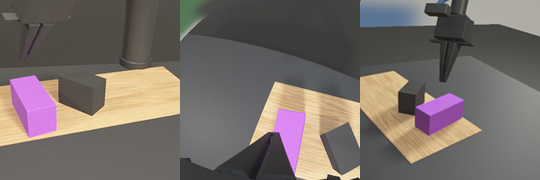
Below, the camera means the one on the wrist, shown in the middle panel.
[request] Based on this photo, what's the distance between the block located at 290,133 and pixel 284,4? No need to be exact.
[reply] around 273 cm
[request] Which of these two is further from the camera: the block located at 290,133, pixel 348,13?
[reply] pixel 348,13
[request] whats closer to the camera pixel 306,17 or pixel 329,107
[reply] pixel 329,107
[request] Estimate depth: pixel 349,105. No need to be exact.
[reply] around 24 cm
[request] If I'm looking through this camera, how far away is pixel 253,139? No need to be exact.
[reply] around 27 cm
